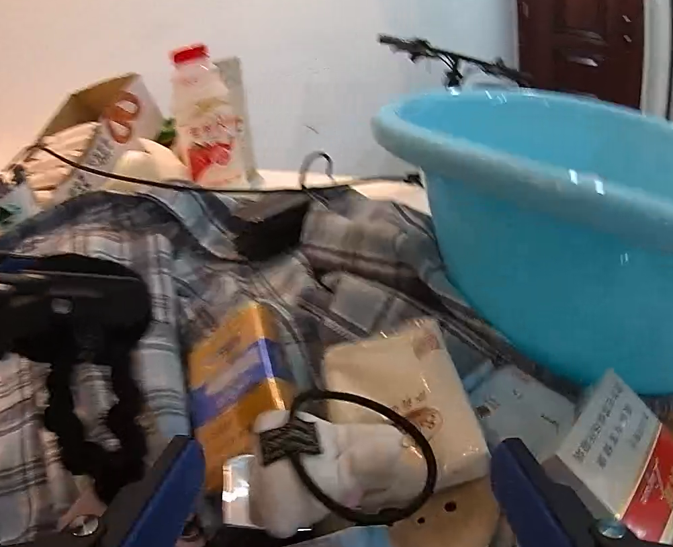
am i right that the point at (x=669, y=437) is further from camera than the point at (x=203, y=388) -> No
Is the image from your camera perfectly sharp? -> No, it looks somewhat soft and blurry, with little fine detail.
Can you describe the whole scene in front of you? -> You are looking at a cluttered surface covered with plaid fabric, with small packages, a black loop and a whitish object between your gripper's fingers. A large light blue basin stands on the right, and a red-capped bottle and an open box are at the back left. Behind them are a pale wall, a dark reddish-brown door and what looks like a bicycle's handlebars.
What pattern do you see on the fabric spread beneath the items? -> It has a plaid pattern of crossing light and dark lines.
